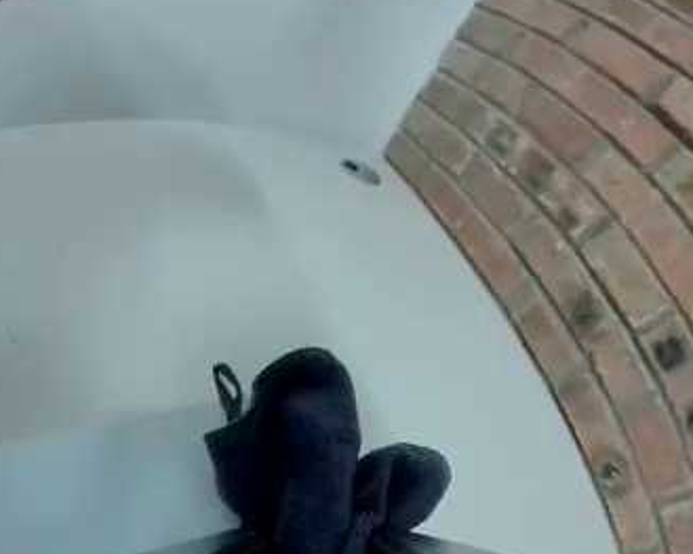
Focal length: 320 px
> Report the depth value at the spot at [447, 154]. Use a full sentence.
The image puts the spot at [447, 154] at a depth of 49.6 cm.
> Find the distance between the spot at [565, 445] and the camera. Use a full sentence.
The camera is separated from the spot at [565, 445] by 30.2 cm.
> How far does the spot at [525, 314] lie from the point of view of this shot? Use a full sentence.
The range from the camera to the spot at [525, 314] is 39.1 cm.
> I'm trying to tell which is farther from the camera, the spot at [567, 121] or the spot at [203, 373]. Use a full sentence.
Given the spot at [567, 121] and the spot at [203, 373], the farther one from the lens is the spot at [567, 121].
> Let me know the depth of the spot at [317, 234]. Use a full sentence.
In camera coordinates, the spot at [317, 234] has a depth of 33.5 cm.
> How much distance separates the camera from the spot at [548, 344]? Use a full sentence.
The z-distance from the camera to the spot at [548, 344] is 36.3 cm.
